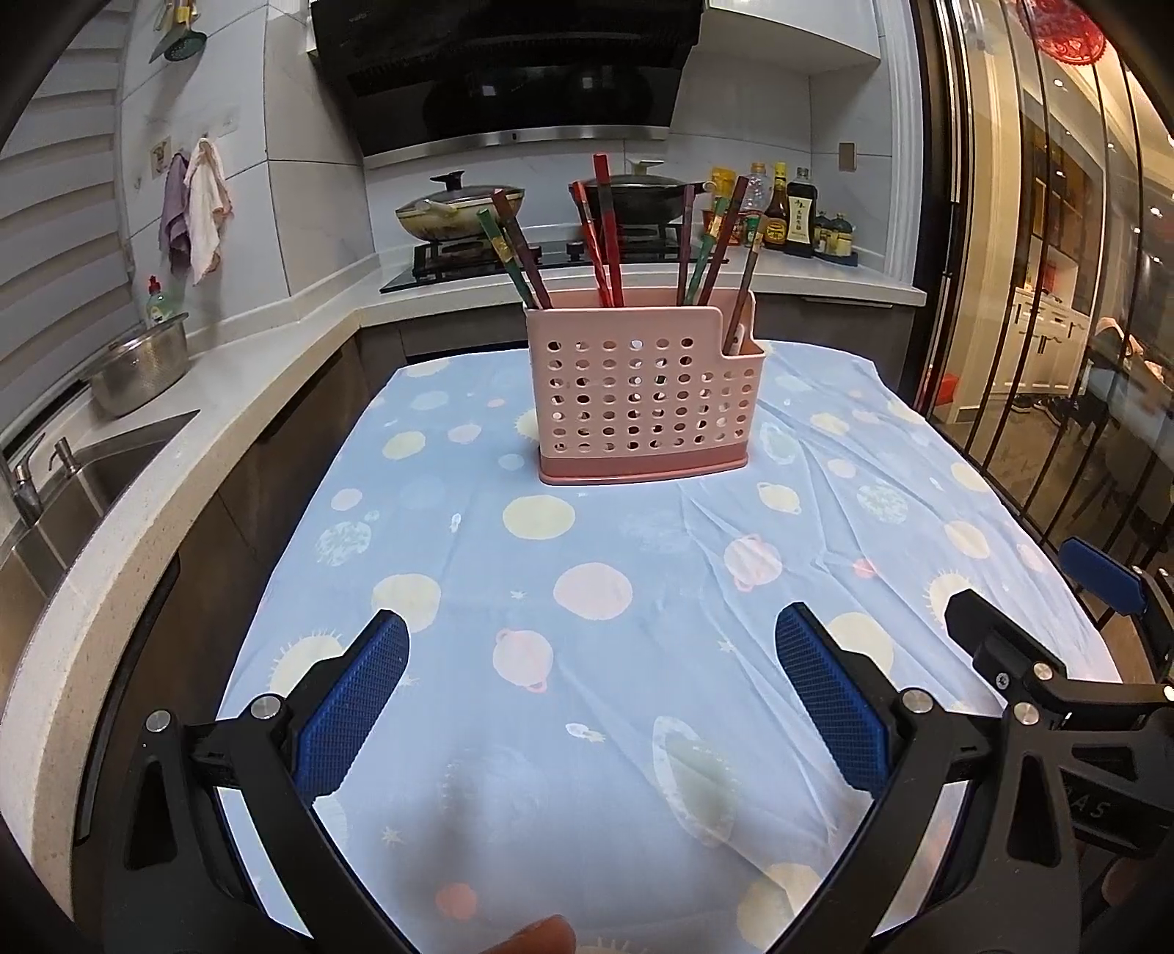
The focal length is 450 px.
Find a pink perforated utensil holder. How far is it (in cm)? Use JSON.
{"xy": [637, 392], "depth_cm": 32.7}
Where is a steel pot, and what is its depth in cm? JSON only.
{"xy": [442, 216], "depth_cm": 83.1}
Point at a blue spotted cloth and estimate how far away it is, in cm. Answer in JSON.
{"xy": [596, 743], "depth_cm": 19.8}
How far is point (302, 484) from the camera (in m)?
0.557
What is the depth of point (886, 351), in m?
0.946
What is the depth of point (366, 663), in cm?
8.5
